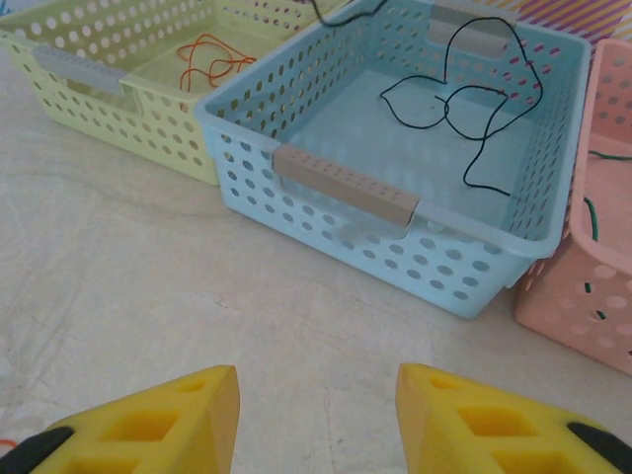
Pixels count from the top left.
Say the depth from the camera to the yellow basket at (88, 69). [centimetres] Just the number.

25.5

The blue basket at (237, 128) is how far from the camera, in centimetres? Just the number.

21.6

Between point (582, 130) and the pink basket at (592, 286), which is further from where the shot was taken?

point (582, 130)

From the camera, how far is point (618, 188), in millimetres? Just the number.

330

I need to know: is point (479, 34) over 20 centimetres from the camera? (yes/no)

Yes.

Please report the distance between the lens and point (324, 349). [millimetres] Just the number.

224

